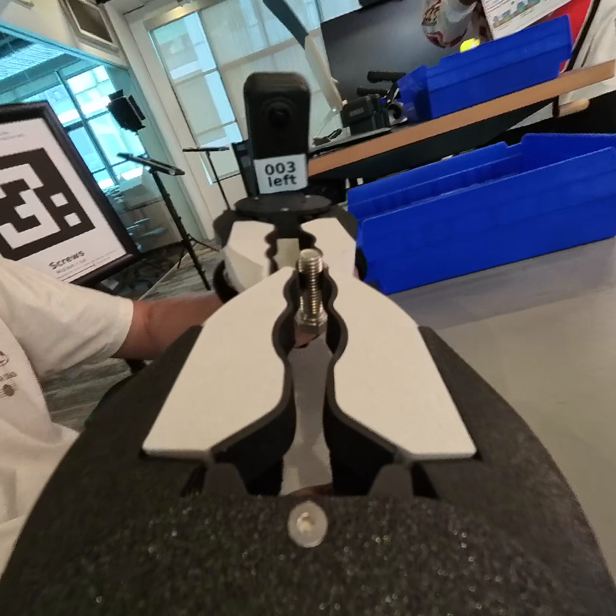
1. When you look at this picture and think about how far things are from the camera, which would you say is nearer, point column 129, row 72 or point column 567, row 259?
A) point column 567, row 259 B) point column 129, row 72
A
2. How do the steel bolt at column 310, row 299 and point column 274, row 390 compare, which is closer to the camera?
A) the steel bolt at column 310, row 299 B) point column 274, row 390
B
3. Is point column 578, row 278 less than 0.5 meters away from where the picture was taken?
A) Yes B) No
A
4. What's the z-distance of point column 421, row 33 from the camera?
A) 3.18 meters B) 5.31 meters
A
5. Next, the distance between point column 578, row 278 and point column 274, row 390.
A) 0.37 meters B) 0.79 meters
A
